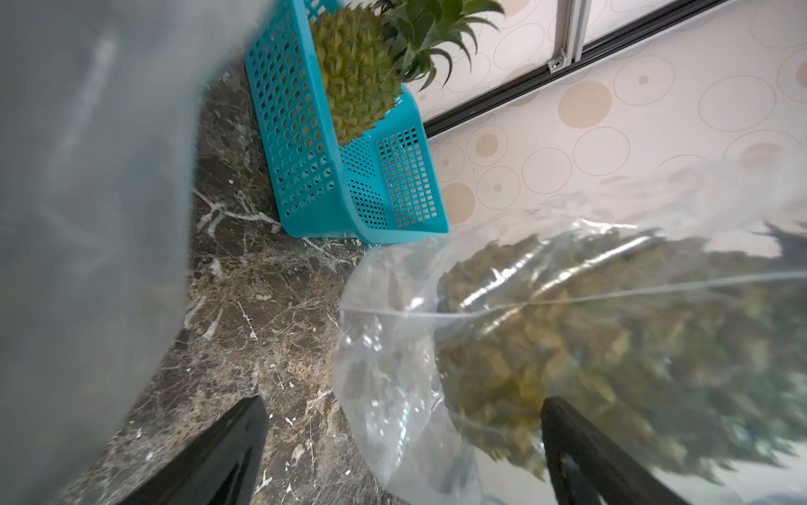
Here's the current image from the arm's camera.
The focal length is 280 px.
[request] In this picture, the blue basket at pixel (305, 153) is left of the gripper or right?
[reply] left
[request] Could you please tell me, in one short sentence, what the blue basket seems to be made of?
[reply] The blue basket seems to be made of plastic.
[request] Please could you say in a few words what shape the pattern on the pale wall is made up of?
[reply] Circles and rings
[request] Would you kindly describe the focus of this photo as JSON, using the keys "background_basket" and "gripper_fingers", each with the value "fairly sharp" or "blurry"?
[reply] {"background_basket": "fairly sharp", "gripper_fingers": "blurry"}
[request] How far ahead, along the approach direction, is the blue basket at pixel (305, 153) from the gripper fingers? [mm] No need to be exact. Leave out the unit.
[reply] 198
